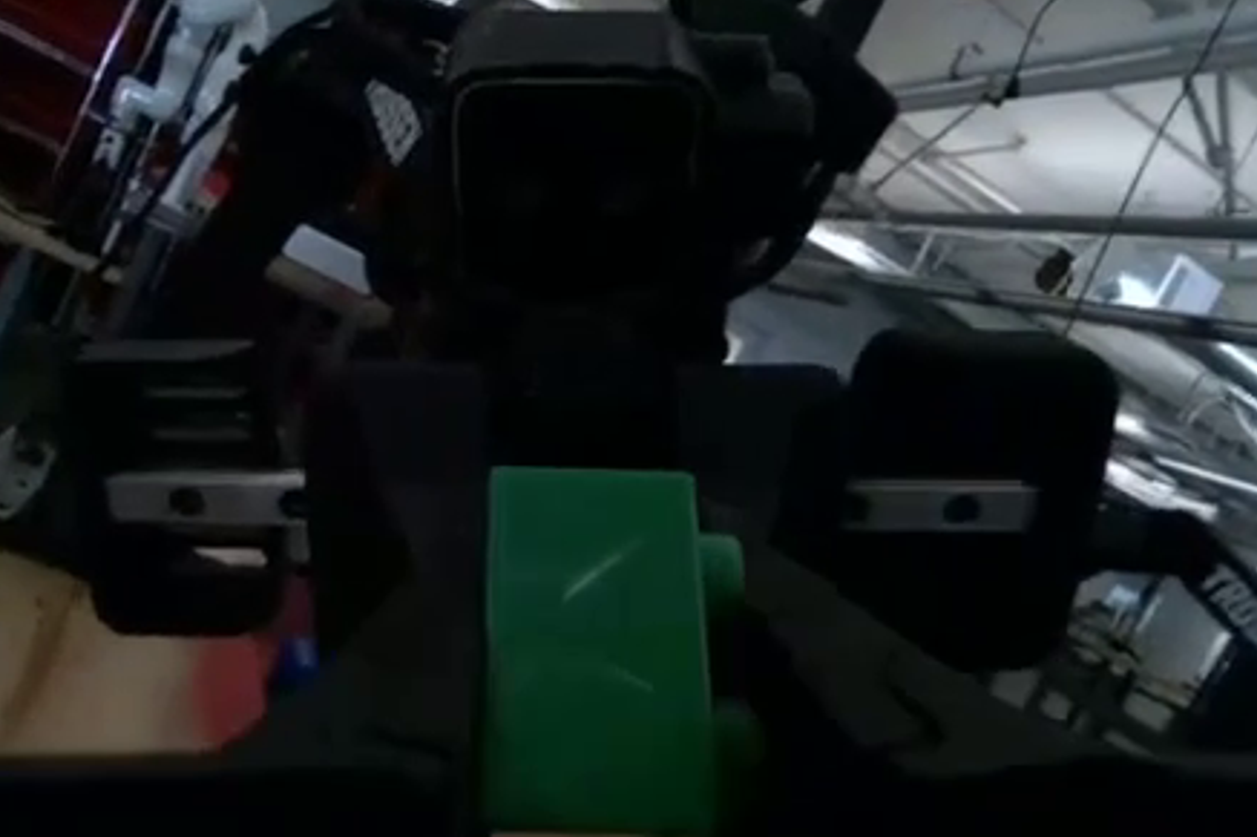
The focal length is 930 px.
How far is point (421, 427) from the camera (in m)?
0.143
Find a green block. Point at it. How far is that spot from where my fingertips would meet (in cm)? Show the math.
Where the fingertips would meet: pixel (607, 580), depth: about 11.0 cm
Green block: pixel (602, 743), depth: about 7.6 cm
Forward = object depth - fingertip depth = 7.6 - 11.0 = -3.4 cm
Right of the fingertips: about -0.3 cm
Down from the fingertips: about 0.8 cm
Distance = sqrt(forward^2 + right^2 + down^2) = sqrt((-3.4)^2 + (-0.3)^2 + 0.8^2) = 3.5 cm
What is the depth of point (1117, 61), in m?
3.281
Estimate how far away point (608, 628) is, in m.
0.081
